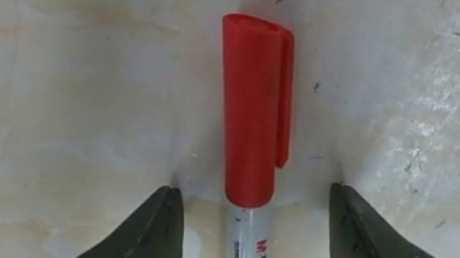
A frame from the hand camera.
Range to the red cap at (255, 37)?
124mm
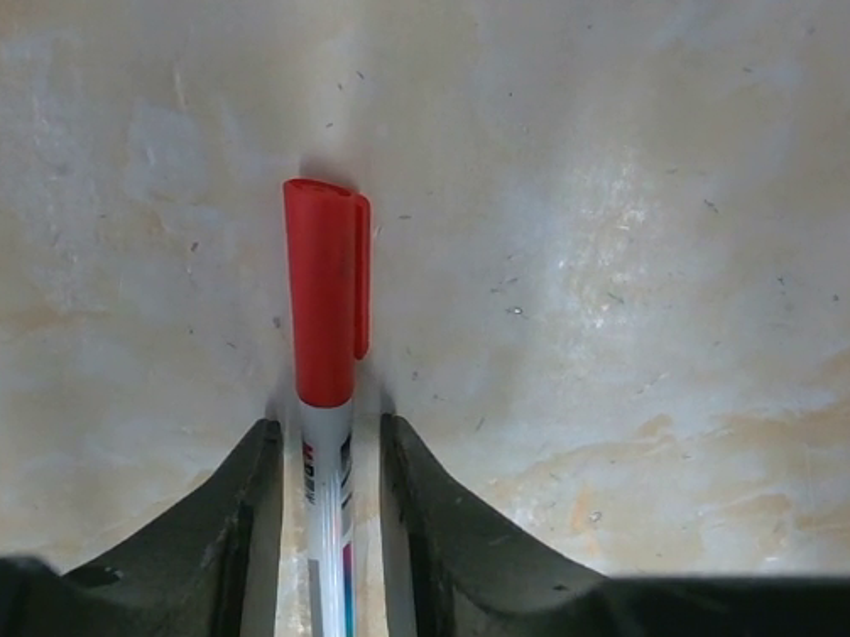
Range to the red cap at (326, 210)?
122mm
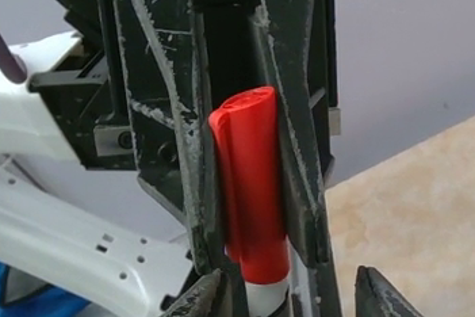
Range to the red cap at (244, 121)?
121mm
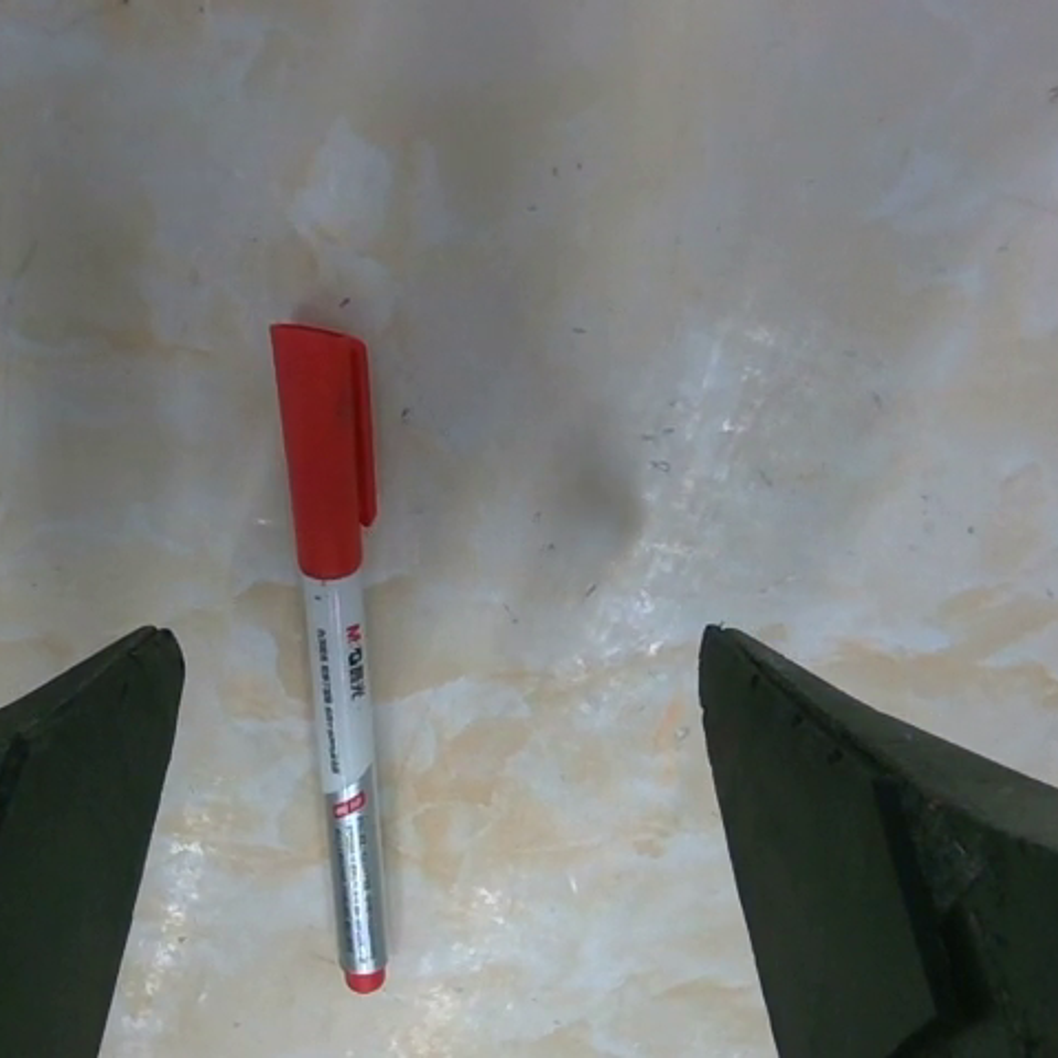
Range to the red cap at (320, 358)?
145mm
